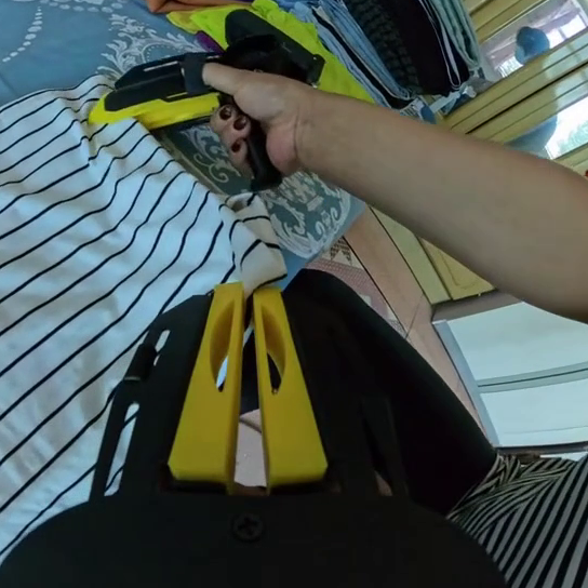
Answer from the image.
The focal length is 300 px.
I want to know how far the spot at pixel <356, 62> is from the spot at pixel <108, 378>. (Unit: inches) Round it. 39 inches.
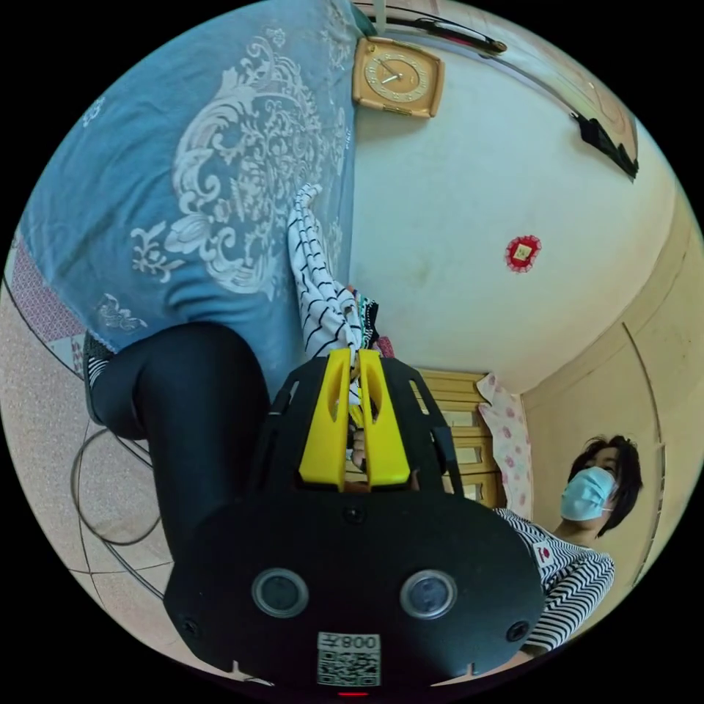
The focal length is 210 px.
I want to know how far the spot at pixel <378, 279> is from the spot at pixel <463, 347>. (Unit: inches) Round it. 53 inches.
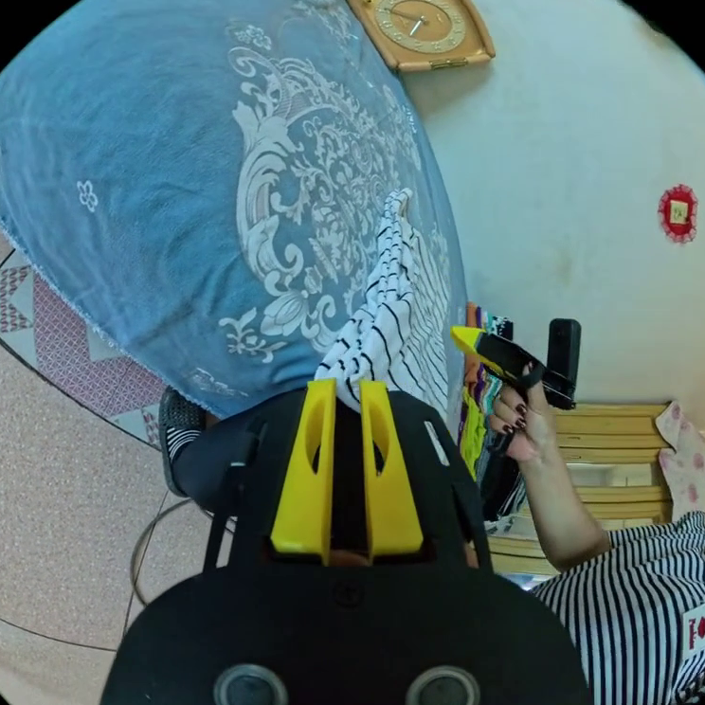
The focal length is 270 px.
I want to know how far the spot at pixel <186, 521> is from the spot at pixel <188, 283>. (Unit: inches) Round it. 34 inches.
